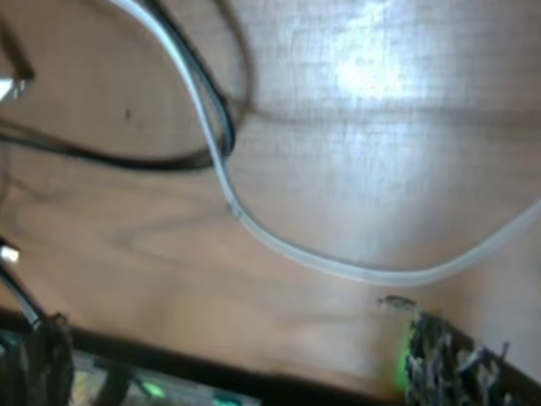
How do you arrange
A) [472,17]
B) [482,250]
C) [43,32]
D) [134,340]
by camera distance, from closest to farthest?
[472,17]
[43,32]
[482,250]
[134,340]

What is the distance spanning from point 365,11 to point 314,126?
0.049 m

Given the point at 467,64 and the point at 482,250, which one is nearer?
the point at 467,64

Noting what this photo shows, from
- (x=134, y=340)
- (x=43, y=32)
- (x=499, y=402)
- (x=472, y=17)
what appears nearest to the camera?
(x=499, y=402)

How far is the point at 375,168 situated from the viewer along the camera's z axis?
0.188m

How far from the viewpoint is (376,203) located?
20.3cm

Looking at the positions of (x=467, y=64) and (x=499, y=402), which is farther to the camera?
(x=467, y=64)

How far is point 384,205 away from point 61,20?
145mm

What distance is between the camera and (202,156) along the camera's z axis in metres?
0.213

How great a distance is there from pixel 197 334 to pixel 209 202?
165 millimetres

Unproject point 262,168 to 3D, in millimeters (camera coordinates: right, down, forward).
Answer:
(-4, -14, 207)

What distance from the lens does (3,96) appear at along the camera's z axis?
21.8 centimetres

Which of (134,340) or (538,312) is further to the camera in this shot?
(134,340)

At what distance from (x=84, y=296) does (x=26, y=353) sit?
32.5cm

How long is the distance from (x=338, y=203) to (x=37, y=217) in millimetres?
204

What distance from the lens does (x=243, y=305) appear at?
1.009 feet

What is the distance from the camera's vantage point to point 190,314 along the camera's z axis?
1.125 feet

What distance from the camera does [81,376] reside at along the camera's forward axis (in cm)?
46.1

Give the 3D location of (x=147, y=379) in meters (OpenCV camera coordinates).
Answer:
(-0.110, 0.157, 0.436)

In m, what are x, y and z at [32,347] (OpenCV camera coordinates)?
(-0.041, 0.025, 0.082)

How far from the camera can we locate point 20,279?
40.1 centimetres

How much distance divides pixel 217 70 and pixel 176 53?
1.6cm

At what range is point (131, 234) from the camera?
28.5cm
